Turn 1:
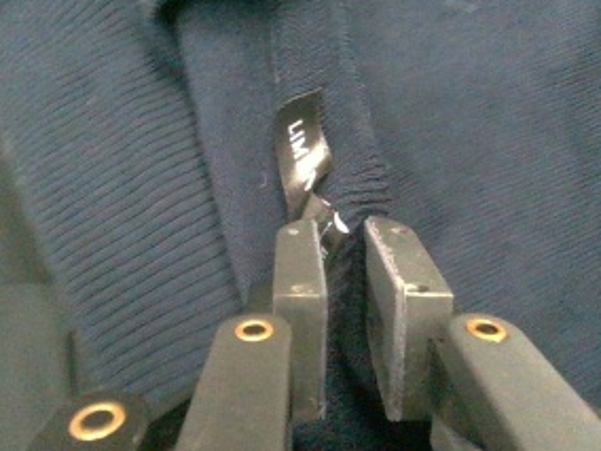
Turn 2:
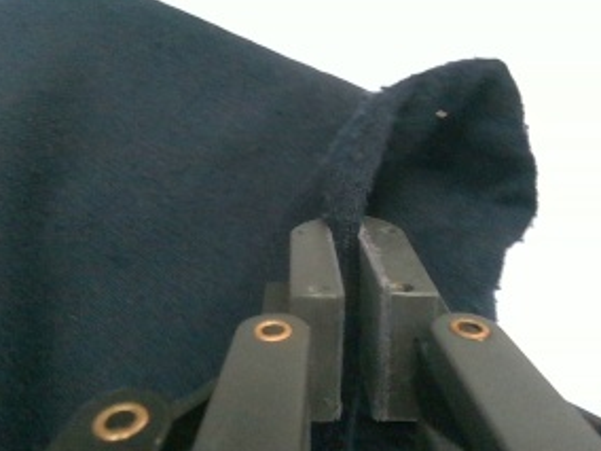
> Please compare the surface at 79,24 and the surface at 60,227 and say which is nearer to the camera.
surface at 60,227
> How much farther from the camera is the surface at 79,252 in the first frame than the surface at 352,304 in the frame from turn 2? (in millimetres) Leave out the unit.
48
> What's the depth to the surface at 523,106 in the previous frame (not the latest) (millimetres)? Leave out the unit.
142
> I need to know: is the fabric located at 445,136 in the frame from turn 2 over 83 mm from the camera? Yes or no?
Yes
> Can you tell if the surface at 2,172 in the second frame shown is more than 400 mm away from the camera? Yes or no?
No
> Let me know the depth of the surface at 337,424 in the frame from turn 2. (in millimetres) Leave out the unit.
88
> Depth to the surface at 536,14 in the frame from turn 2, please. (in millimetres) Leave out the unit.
258
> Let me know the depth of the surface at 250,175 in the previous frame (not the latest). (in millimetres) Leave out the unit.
129
